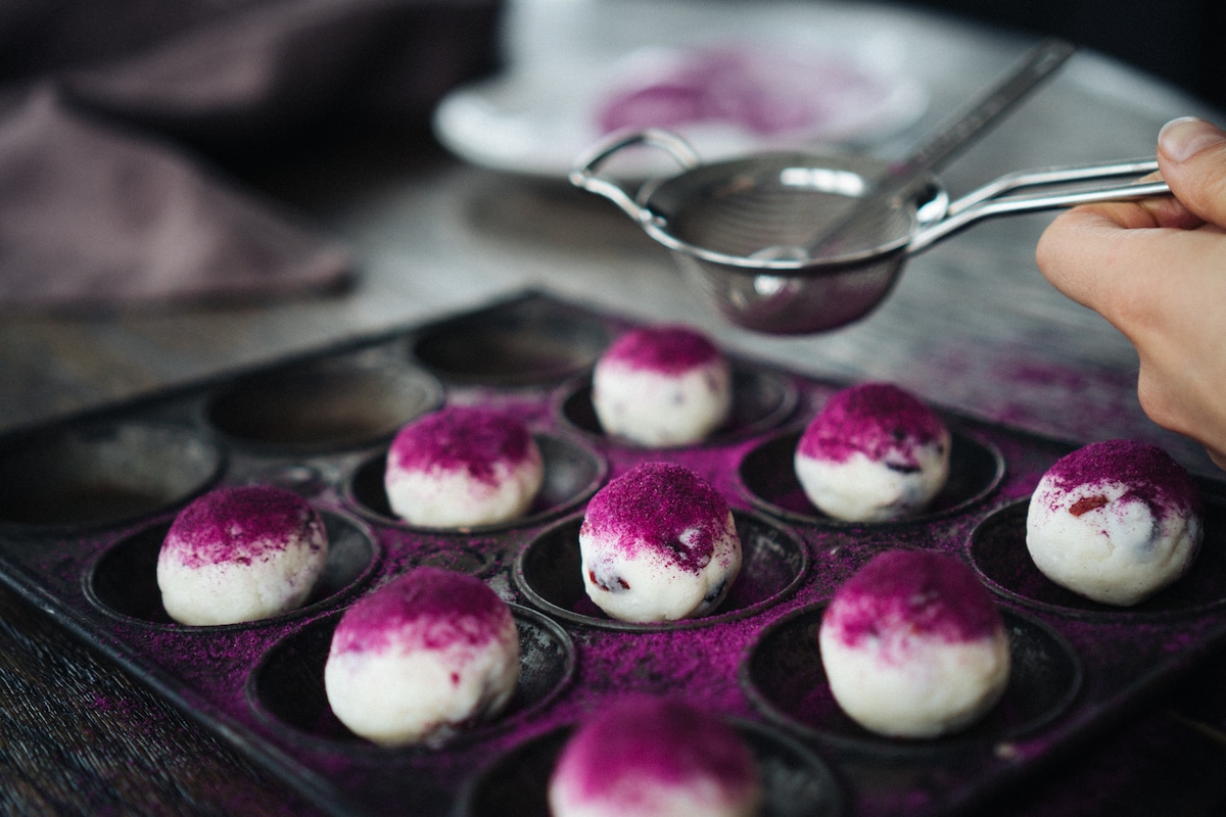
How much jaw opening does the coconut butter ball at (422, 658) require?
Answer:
Around 4.0 cm.
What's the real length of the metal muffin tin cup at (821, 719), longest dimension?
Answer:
Around 6.9 cm.
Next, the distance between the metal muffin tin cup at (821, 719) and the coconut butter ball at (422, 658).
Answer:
Around 8.2 cm.
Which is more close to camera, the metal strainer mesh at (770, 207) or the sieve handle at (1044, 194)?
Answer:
The sieve handle.
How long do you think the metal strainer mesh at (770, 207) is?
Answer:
Around 7.3 cm.
